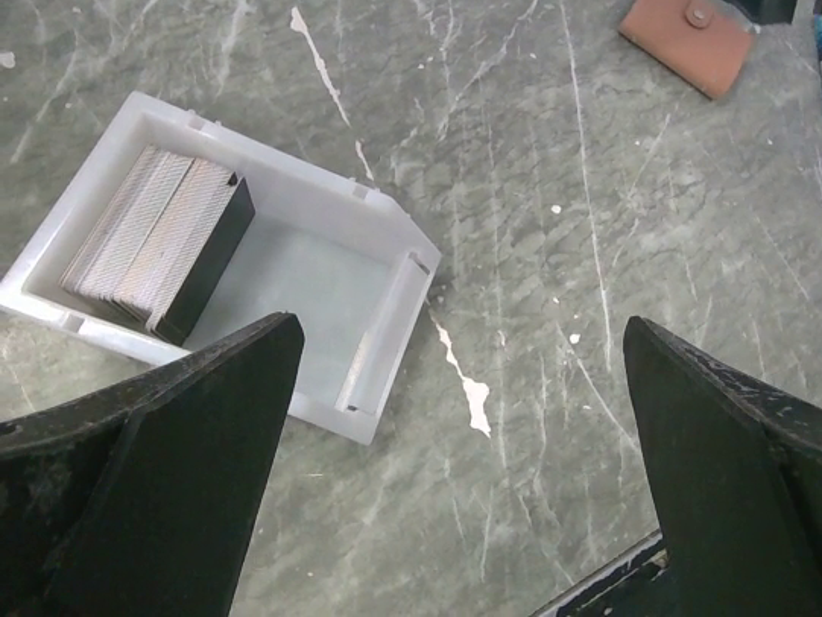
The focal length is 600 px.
Operator: Suppose you trimmed away the left half of the picture. Would most of the card holder at (670, 23) remain?
Robot: yes
Operator: If someone blew on the card holder at (670, 23) from the side facing away from the middle of the photo, which way would it drift in the image, right or left?
Robot: left
